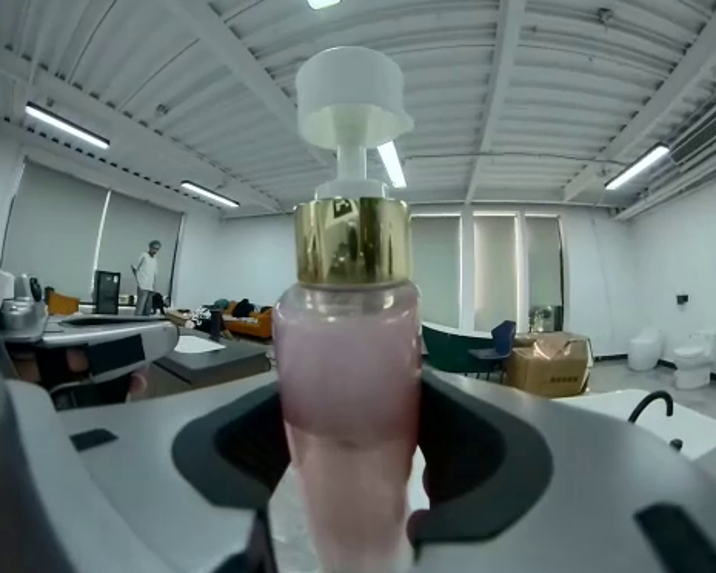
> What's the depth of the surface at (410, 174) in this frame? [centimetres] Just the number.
336.4
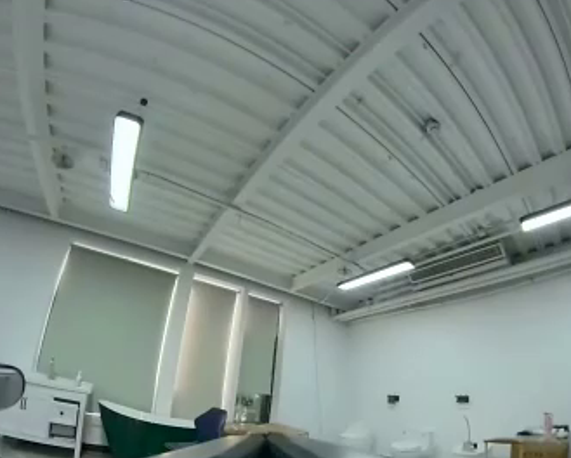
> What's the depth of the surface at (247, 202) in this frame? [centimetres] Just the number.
295.9
